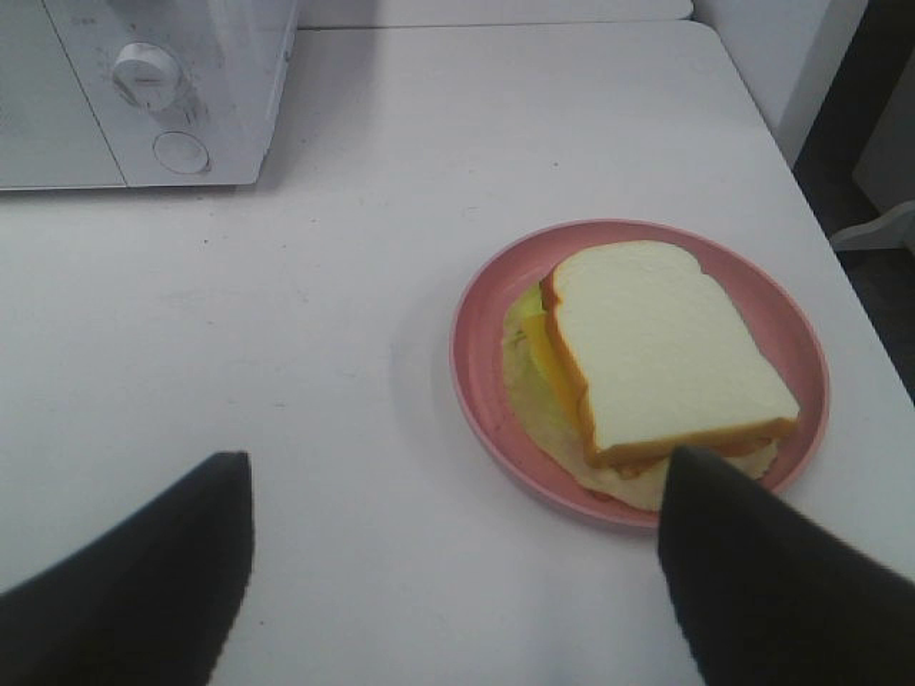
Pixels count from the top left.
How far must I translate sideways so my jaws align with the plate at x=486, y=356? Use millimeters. Right by 23 millimetres
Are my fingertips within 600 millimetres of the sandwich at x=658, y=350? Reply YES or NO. YES
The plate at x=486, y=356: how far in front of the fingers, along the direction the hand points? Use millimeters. 280 millimetres
